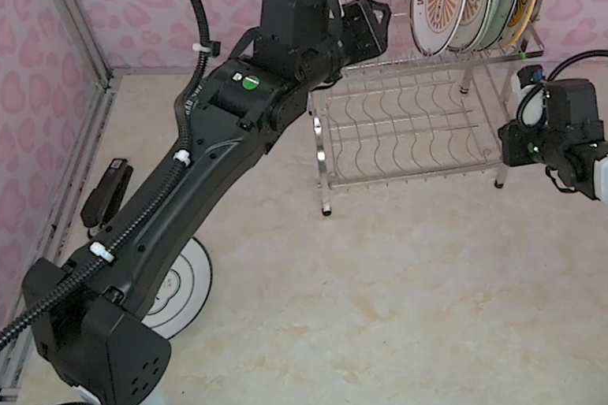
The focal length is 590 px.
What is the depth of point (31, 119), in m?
1.035
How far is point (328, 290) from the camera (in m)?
0.929
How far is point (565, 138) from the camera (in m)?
0.757
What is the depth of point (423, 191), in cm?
103.2
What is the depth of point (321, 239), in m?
0.985
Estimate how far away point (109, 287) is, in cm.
44.1
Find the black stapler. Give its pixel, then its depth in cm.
(96, 212), 95.4 cm
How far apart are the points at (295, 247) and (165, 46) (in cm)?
52.5
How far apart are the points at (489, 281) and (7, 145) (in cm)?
81.2
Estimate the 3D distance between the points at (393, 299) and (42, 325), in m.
0.565
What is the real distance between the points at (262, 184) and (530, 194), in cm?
47.5
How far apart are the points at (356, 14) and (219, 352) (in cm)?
54.8
